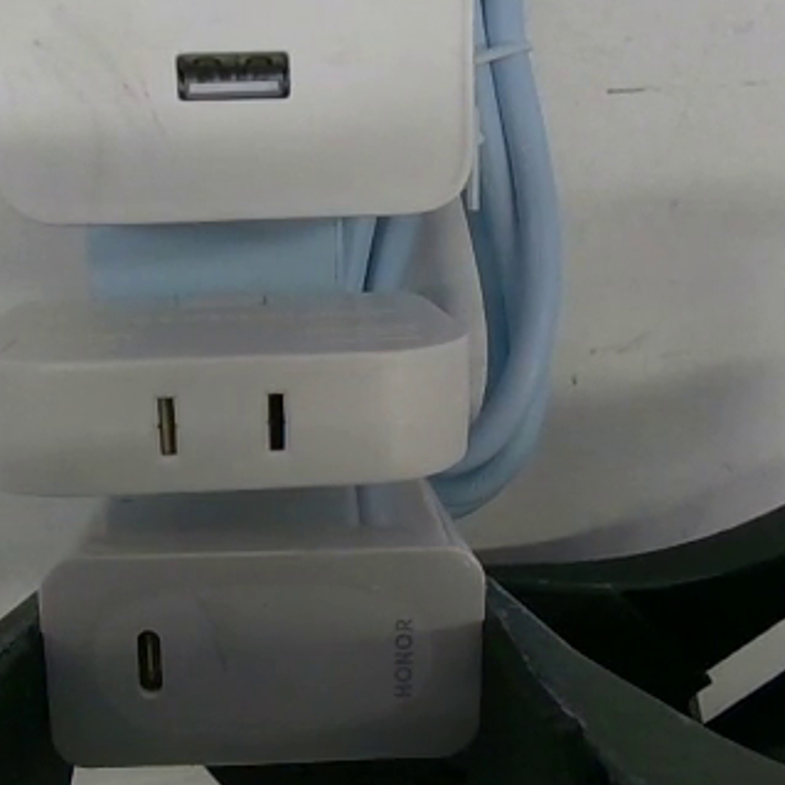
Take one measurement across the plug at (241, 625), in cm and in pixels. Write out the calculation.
Physical size ≈ 5.4 cm
Edges: (46, 633), (481, 616)
Size in pixels = √((481 − 46)² + (633 − 616)²) = 435 px
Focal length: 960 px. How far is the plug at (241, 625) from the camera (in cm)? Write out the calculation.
Depth = focal length × physical size ÷ size in pixels = 960 × 5.4 ÷ 435 = 11.9 cm
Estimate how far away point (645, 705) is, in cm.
9.4
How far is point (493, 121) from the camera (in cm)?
19.1
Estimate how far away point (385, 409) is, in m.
0.112
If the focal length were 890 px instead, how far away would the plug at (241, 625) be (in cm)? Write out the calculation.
Depth = focal length × physical size ÷ size in pixels = 890 × 5.4 ÷ 435 = 11.0 cm
